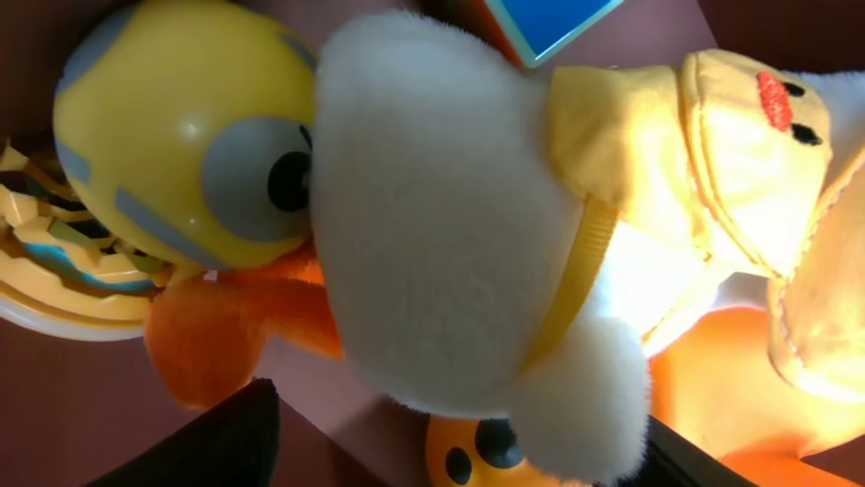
Query: How far past the fingertips, in the pointing direction, is the yellow goggle-eyed ball in inches? Number only.
Result: 0.2
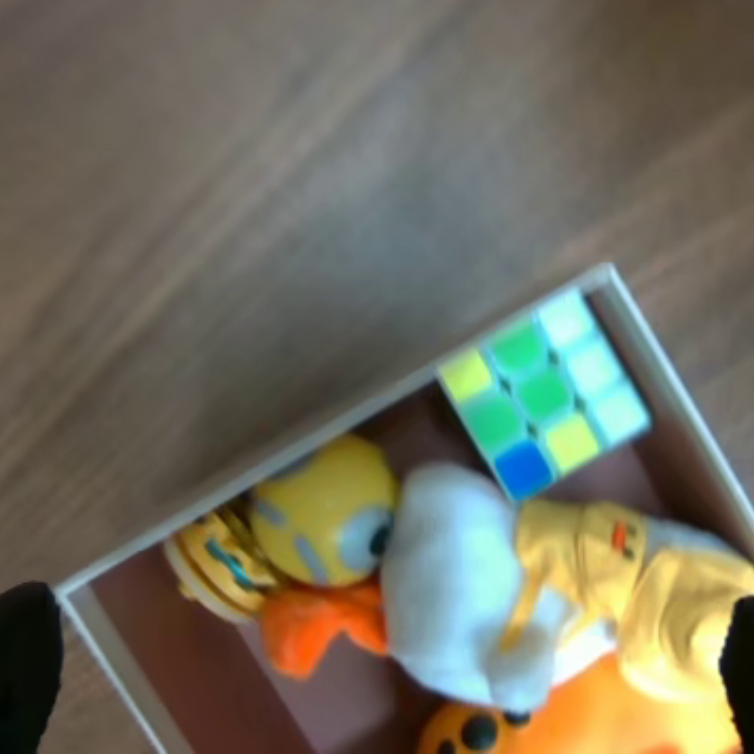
Query: How far past the fingertips, in the pointing direction, is the yellow goggle-eyed ball located at (320,513) in inches? Number only.
Result: 4.8
